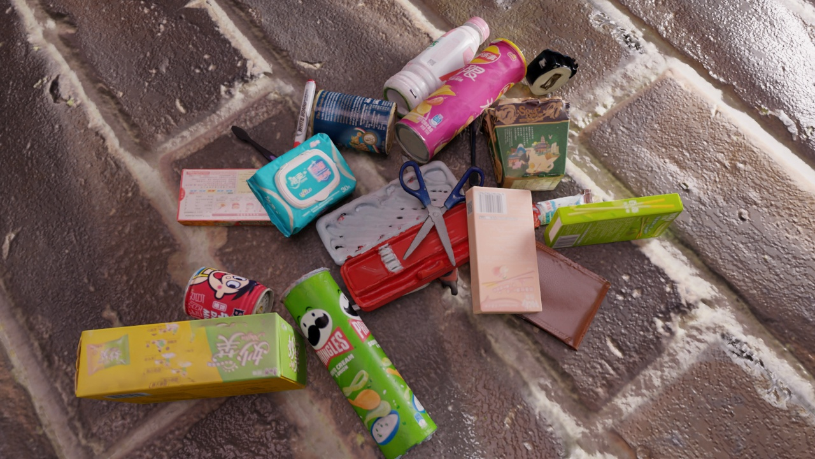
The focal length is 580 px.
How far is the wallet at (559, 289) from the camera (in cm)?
75.4
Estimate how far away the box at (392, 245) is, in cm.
77.2
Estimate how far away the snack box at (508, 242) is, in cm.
72.7
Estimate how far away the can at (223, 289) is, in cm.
73.7
